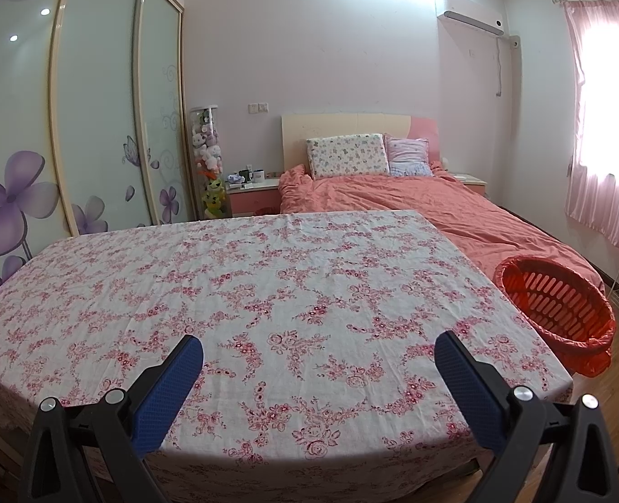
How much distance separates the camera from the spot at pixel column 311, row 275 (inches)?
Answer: 17.3 inches.
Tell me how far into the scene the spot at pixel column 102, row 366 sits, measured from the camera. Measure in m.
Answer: 0.253 meters.
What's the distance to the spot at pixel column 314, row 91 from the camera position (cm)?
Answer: 221.9 centimeters.
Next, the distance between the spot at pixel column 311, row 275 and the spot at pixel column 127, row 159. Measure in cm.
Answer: 153.2 centimeters.
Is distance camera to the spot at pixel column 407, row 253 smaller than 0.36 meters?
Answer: No.
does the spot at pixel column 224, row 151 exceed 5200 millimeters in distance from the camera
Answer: No.
